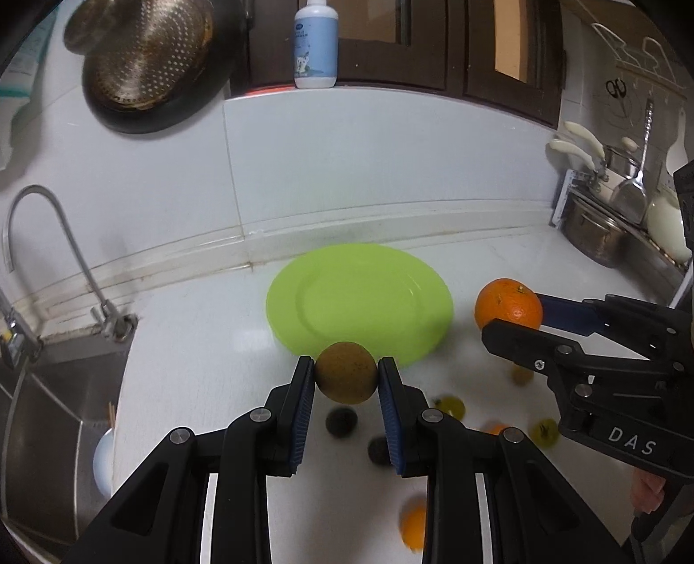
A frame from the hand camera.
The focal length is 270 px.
In this picture, how far from the camera is the brownish fruit located at (346, 371)?
(A) 0.052 meters
(B) 0.106 meters
(B)
In this picture, how far from the camera is the point at (359, 313)?
(A) 0.170 meters
(B) 0.093 meters
(C) 0.312 meters
(C)
In this picture, how far from the camera is the counter located at (193, 348)?
(A) 0.179 meters
(B) 0.119 meters
(C) 0.271 meters
(C)
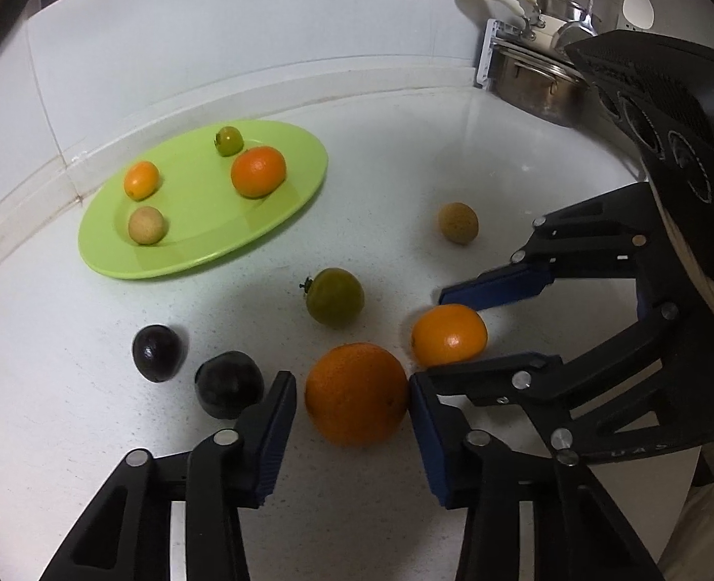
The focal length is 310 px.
In this picture, how far from the camera is the glossy green plate located at (275, 220)?
(A) 0.176 meters
(B) 0.104 meters
(A)
In this picture, how far from the camera is the point at (384, 462)?
(A) 0.034 meters
(B) 0.018 meters
(C) 0.115 meters
(D) 0.062 meters
(C)
In this picture, how far from the camera is the point at (354, 224)?
(A) 0.205 meters
(B) 0.365 meters
(A)
